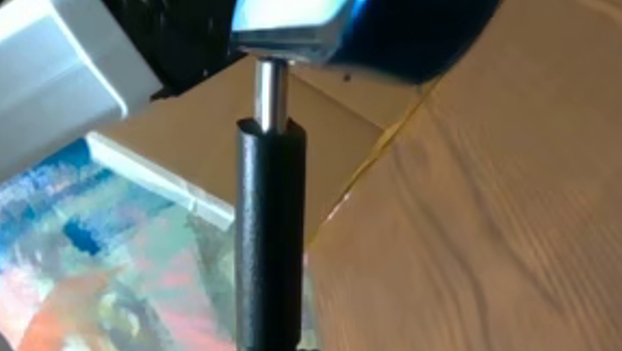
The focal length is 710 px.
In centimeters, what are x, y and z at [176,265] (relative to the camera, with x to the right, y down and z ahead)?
(-19.5, 12.9, 100.4)

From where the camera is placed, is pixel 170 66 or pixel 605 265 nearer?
pixel 170 66

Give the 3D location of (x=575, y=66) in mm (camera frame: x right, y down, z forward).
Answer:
(235, -99, 653)

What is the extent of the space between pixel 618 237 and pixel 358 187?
0.456 meters

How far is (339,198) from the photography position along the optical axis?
96.3cm

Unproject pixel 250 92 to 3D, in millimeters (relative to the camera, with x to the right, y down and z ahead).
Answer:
(-79, -106, 888)

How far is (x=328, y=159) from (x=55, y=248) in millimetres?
407

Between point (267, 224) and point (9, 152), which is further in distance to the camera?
point (9, 152)

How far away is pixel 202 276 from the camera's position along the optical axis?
1.014m

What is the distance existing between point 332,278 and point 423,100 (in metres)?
0.249

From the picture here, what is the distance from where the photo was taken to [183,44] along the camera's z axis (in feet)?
0.743

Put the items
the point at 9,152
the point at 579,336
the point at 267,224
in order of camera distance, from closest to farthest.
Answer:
the point at 267,224, the point at 9,152, the point at 579,336

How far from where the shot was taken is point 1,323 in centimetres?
102.0

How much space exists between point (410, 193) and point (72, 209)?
46.6 centimetres

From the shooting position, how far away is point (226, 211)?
0.960 meters

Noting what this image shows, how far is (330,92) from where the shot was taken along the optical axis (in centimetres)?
89.9

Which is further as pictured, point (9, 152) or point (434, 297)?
point (434, 297)

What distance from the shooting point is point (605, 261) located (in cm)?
50.2

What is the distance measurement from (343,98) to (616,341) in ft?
1.679

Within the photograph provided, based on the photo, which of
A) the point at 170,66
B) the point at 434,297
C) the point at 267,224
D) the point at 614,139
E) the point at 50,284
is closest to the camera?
the point at 267,224

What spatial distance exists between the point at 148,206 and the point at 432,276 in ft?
1.458

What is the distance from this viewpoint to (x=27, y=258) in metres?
0.977

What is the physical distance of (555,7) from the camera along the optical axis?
736 millimetres
